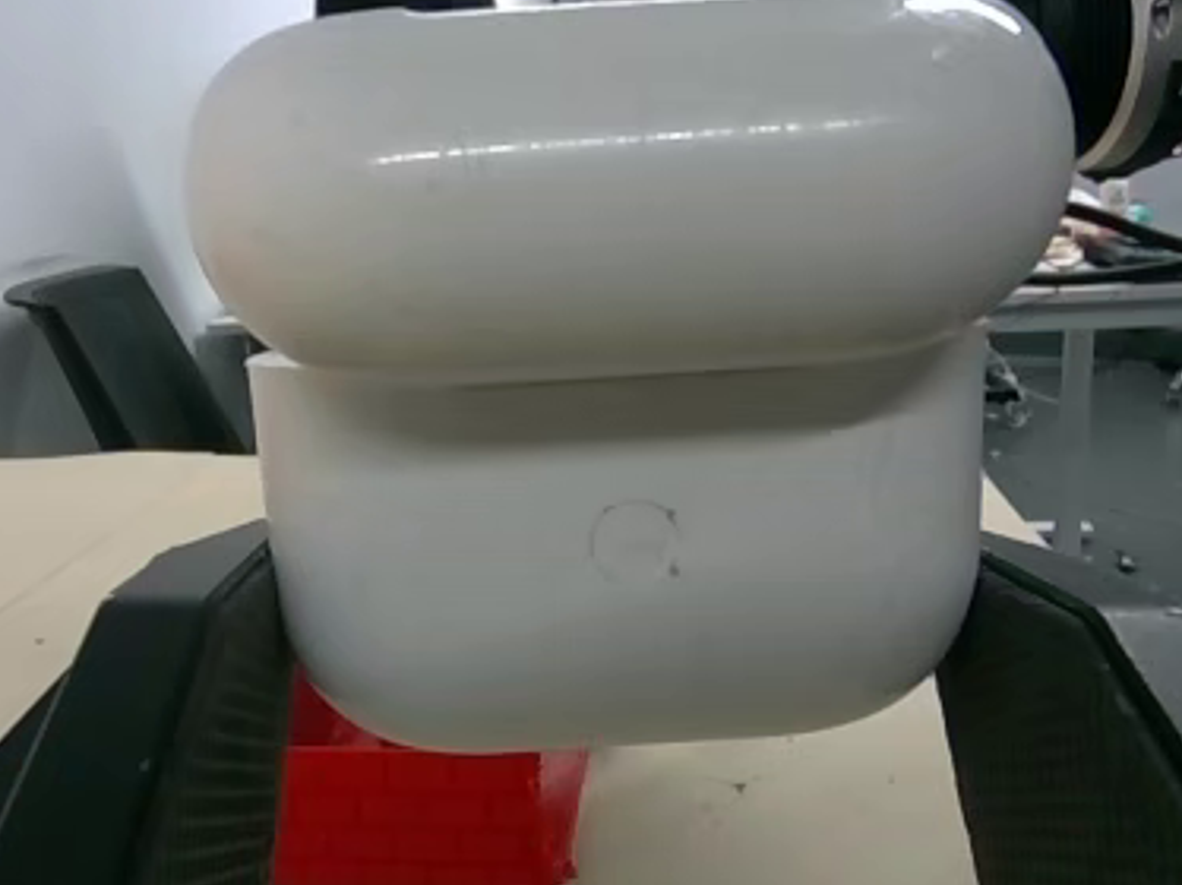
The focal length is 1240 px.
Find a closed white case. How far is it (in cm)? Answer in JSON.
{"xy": [624, 355], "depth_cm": 7.4}
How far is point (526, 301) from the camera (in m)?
0.071
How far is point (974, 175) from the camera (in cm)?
7.0
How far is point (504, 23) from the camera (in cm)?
7.5
